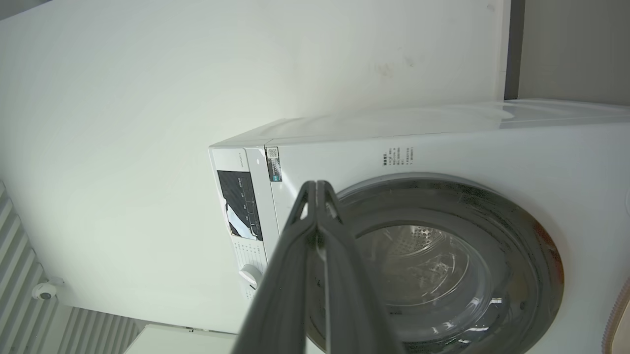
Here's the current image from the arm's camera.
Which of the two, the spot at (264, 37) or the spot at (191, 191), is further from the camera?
the spot at (191, 191)
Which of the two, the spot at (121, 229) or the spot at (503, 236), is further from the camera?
the spot at (121, 229)
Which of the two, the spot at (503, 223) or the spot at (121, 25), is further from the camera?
the spot at (121, 25)
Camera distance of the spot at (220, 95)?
1060 mm
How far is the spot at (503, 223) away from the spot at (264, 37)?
985 mm
